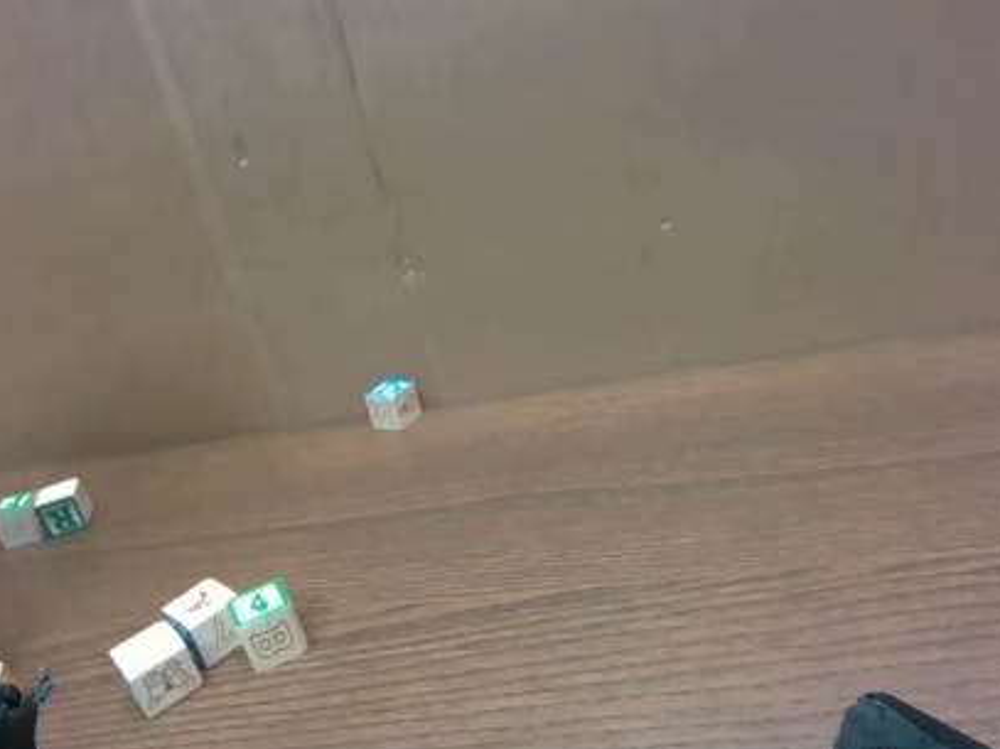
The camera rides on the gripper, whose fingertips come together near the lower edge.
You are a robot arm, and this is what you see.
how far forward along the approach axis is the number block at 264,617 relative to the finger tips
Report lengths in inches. 9.8 inches
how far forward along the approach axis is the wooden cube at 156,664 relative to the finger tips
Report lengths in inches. 9.1 inches
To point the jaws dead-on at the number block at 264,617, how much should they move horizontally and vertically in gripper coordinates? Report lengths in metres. 0.097 metres to the left; 0.173 metres down
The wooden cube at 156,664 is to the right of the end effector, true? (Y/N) N
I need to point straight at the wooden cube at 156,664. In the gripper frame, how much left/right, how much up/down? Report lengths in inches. 5.8 inches to the left; 7.4 inches down
